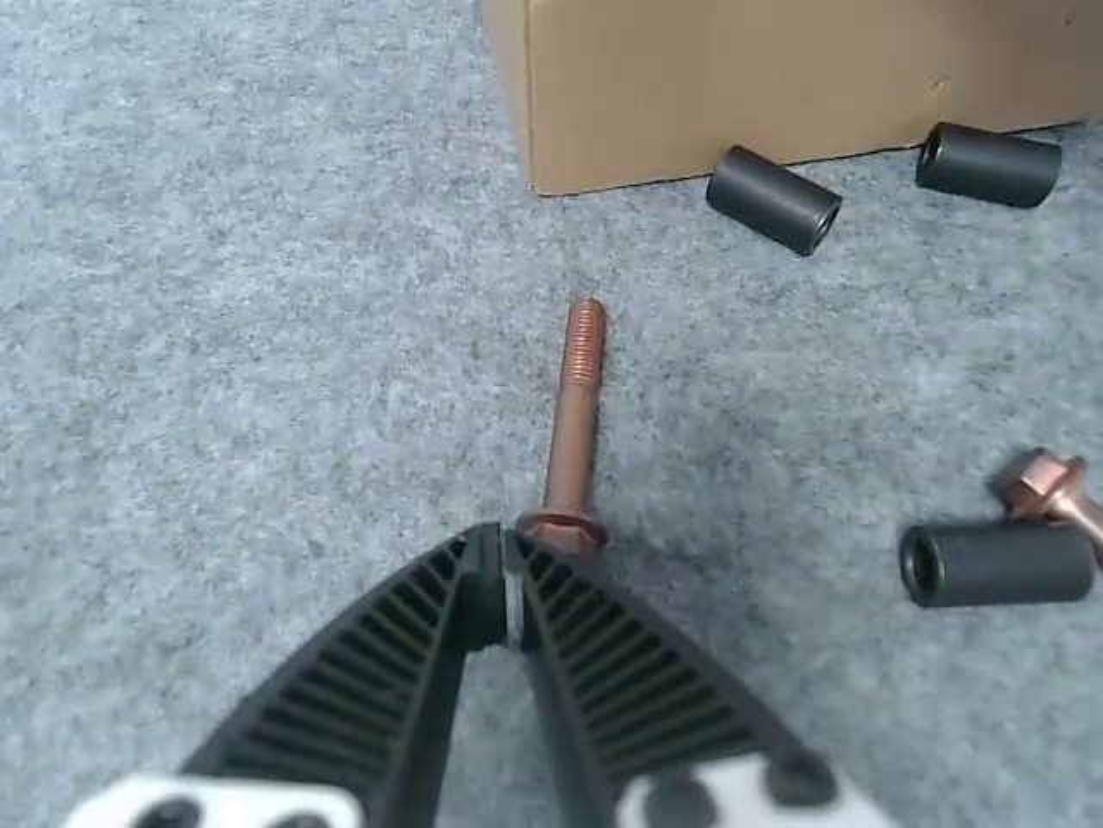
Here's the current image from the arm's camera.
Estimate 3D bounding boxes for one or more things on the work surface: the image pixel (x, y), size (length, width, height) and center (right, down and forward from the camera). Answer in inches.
black cylindrical tube: [1000, 563]; [1.4, 0.7, 0.7]; [3.8, 1.4, 6.8] in
black cylindrical tube: [747, 187]; [1.4, 0.6, 0.6]; [2.4, -2.3, 8.8] in

